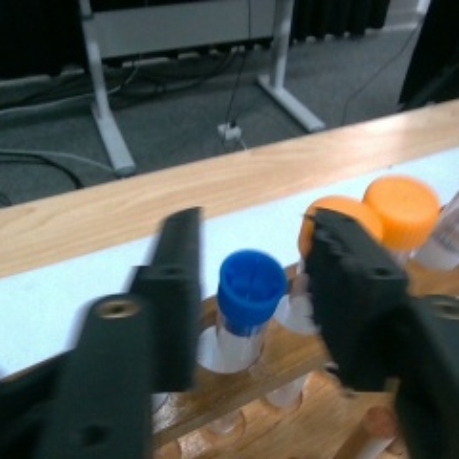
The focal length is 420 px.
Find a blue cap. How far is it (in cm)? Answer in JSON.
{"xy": [253, 276], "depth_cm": 9.1}
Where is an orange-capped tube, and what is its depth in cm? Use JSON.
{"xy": [402, 199], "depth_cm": 11.6}
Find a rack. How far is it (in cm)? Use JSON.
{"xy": [303, 431], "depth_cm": 17.3}
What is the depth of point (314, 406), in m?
0.18
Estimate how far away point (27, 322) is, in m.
0.23
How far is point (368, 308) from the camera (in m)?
0.07
